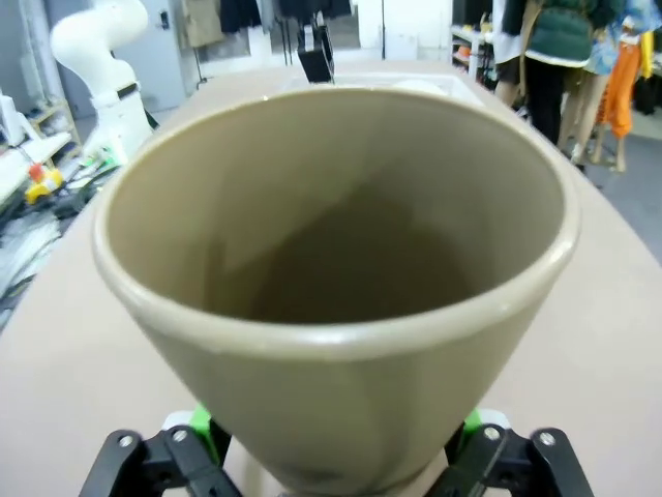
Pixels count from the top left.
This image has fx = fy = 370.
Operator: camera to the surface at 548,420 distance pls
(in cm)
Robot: 17 cm
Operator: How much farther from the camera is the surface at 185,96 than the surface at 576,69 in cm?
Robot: 209 cm
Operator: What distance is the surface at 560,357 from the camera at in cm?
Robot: 20 cm
